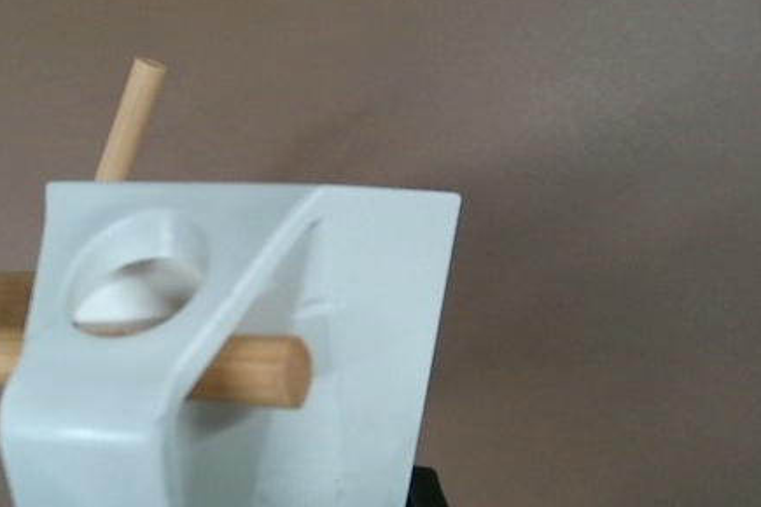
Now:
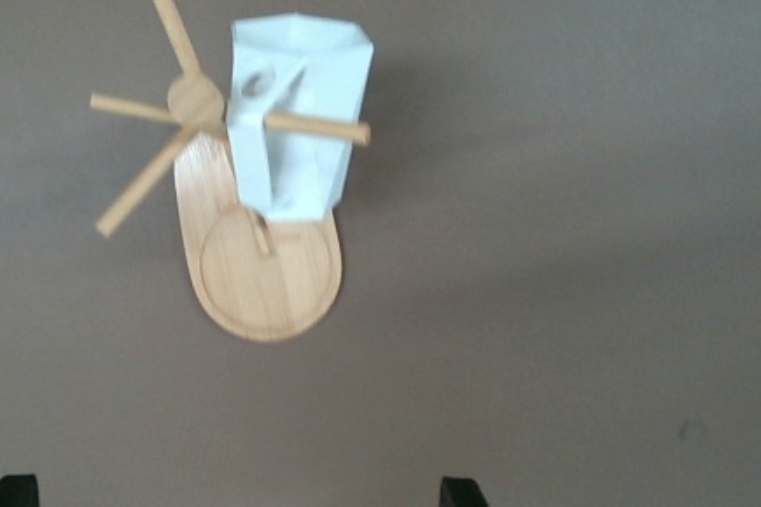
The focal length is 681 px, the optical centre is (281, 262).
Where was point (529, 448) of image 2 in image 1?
out of view
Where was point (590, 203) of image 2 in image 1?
[752, 283]
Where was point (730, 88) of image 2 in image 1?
out of view
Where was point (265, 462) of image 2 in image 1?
out of view
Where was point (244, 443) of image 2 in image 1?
out of view
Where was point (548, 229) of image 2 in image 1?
[692, 340]
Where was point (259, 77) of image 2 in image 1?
moved
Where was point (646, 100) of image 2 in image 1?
out of view
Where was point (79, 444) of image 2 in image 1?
out of view
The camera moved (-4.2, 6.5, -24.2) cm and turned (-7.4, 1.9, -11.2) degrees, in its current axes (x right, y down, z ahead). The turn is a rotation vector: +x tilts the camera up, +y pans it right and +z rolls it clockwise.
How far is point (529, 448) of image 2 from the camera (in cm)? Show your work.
Match in image 1: out of view, so can't triangulate
Depth: about 63.7 cm
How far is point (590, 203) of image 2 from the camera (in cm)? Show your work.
Match in image 1: (752, 283)
Lens distortion: small
Corrected for the turn = (752, 283) rotated by (7.4, -1.9, 11.2) degrees = (713, 283)
Parallax in x = 713 - 590 = 123 px
Pixels from centre = 713 - 281 = 432 px
Depth = (focal length * move right - pixels from centre * move ahead) / parallax = (681 * (-4.2) - 432 * (-24.2)) / 123 = (-2860.2 - (-10454.4)) / 123 = 7594.2 / 123 = 61.7 cm
